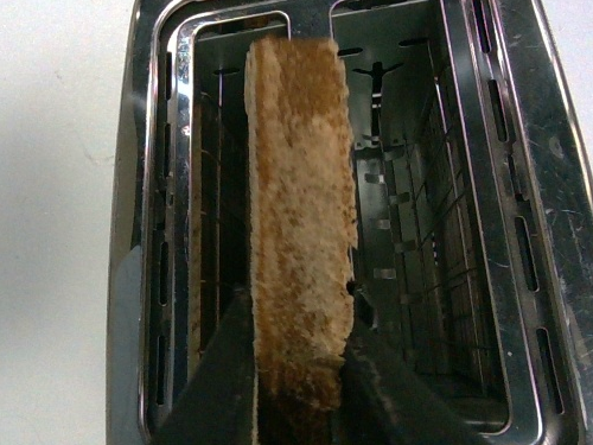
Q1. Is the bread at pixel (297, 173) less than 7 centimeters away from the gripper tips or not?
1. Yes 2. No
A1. 1

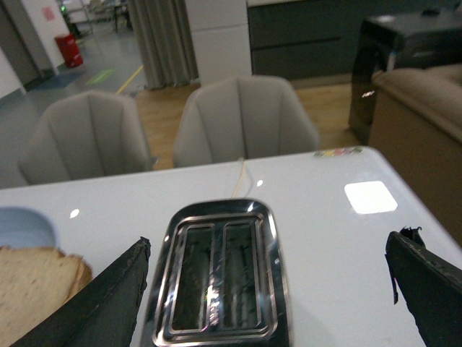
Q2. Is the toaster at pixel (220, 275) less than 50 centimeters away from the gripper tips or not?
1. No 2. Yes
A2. 2

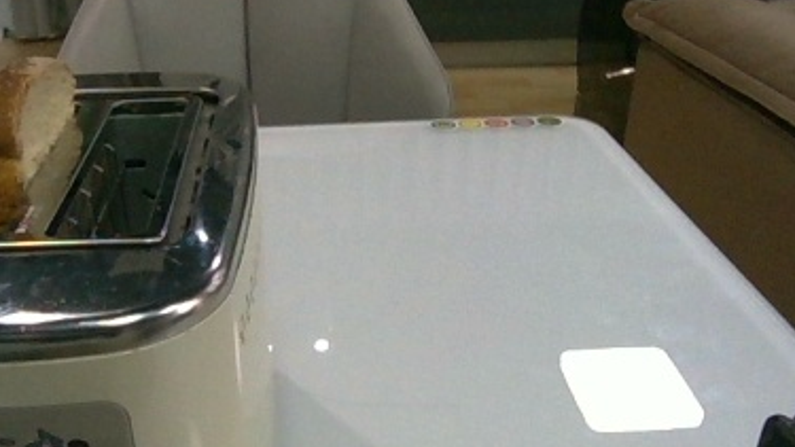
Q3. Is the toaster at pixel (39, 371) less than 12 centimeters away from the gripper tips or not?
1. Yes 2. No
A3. 2

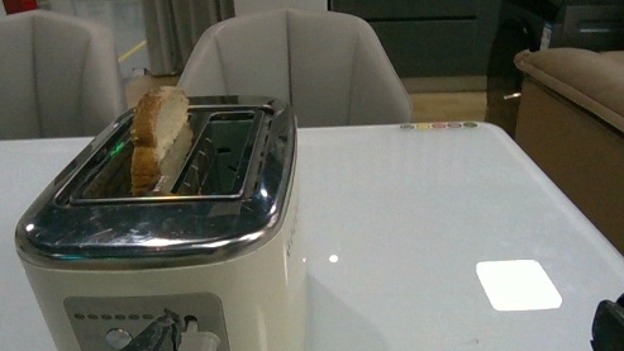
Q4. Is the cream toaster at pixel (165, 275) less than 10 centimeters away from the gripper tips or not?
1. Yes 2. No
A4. 2

